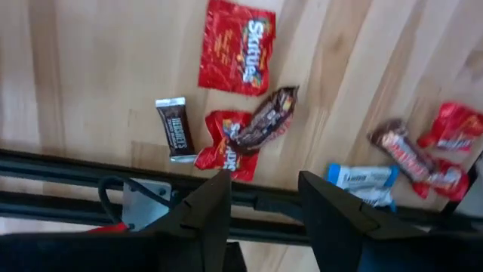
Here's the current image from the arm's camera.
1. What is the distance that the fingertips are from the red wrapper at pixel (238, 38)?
Approx. 16.9 centimetres.
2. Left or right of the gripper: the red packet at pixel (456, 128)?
Right.
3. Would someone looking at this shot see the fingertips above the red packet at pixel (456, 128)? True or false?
False.
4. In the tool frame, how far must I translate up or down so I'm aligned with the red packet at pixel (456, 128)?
Down by 3.0 centimetres.
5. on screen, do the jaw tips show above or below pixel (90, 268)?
Above.
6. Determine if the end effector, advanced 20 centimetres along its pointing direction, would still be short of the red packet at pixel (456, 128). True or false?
False.
